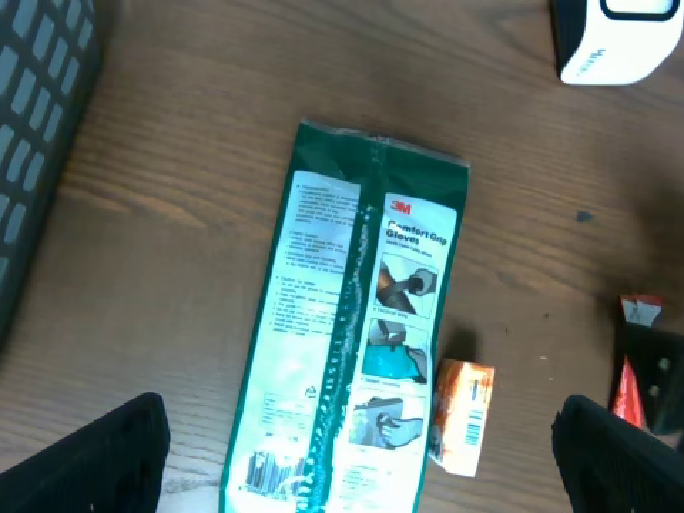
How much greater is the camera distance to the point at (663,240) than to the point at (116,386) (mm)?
approximately 61 millimeters

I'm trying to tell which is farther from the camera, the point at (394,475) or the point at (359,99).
the point at (359,99)

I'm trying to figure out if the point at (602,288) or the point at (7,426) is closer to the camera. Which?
the point at (7,426)

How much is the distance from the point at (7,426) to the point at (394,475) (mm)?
approximately 276 millimeters

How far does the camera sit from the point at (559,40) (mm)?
approximately 416 millimeters

